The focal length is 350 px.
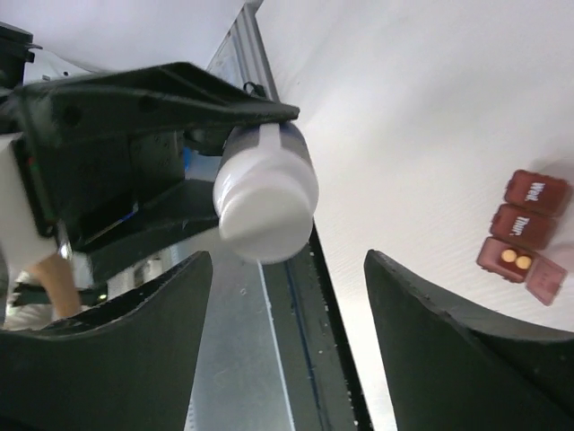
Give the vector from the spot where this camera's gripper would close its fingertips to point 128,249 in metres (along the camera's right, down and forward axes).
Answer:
(-0.083, -0.001, 0.031)

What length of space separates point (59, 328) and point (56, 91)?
10.0 centimetres

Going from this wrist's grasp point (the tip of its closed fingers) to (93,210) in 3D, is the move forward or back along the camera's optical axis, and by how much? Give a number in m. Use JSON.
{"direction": "forward", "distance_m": 0.026}

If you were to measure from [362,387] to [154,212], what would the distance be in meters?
0.330

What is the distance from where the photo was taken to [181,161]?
23.6 cm

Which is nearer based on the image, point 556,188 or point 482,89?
point 556,188

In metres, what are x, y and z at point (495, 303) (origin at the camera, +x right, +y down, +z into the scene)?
(0.178, 0.075, 0.302)

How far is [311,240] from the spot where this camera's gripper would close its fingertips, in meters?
0.351

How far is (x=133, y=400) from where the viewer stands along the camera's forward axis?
0.256 feet

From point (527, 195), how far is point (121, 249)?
28.8cm

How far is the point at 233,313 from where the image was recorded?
25.17 inches

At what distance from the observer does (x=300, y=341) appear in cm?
48.9

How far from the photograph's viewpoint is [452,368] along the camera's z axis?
0.070 m

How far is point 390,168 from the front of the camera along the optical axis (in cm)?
40.1

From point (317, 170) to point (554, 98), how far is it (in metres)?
0.281

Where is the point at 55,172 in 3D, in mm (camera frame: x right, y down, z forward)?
(-103, -20, 151)

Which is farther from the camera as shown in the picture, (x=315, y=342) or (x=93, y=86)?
(x=315, y=342)

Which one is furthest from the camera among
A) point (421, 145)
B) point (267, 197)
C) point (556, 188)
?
point (421, 145)

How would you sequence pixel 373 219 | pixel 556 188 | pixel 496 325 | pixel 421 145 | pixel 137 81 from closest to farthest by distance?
pixel 496 325 < pixel 137 81 < pixel 556 188 < pixel 421 145 < pixel 373 219

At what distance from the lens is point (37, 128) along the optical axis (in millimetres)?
139

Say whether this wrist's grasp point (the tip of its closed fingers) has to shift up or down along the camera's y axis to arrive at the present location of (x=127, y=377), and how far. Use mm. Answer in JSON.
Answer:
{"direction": "down", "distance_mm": 18}

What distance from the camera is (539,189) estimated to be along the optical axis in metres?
0.264

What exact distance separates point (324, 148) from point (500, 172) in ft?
0.777

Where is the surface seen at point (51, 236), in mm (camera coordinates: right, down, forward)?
(-117, 9, 169)

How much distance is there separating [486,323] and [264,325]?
1.706ft

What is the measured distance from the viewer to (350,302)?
43.1 cm

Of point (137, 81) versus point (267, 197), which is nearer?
point (267, 197)
